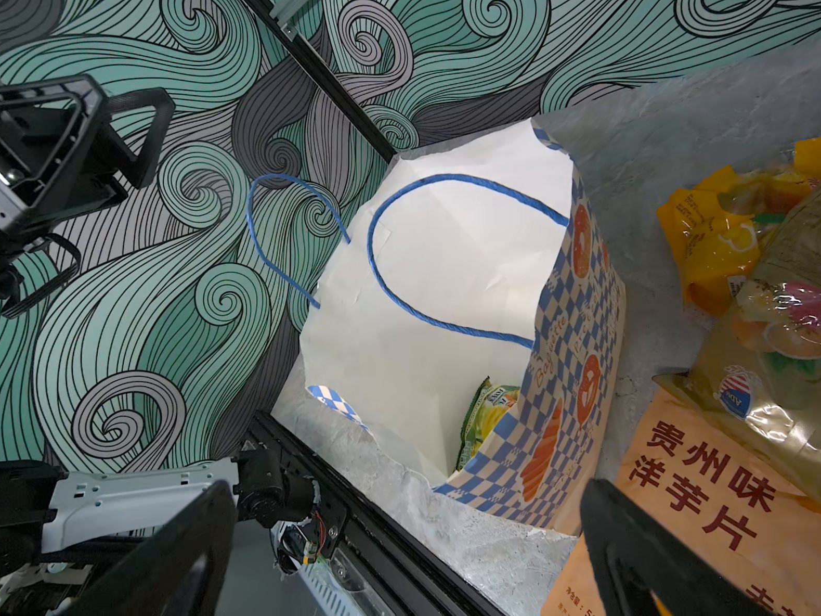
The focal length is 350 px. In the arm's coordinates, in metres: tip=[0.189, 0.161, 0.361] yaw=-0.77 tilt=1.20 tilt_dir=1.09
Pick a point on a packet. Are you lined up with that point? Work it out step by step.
Packet: pixel (789, 378)
Where the gripper would land, going straight down: (633, 553)
Offset right in the image ≈ 0.151 m
Offset up in the image ≈ 0.094 m
Image right, in the arm's axes = (cos(yaw), sin(yaw)) = (cos(-0.77), sin(-0.77)) = (0.718, -0.696)
Image up, in the arm's axes = (-sin(yaw), cos(yaw)) = (0.696, 0.718)
Move = offset right × image right + offset up × image up = 0.151 × (0.718, -0.696) + 0.094 × (0.696, 0.718) = (0.174, -0.038) m
Goal = tip + move = (0.189, 0.161) + (0.174, -0.038) = (0.363, 0.123) m
Length of the move = √(0.174² + (-0.038)²) = 0.178 m
Lined up (within 0.02 m)? 0.178 ≥ 0.02, so no
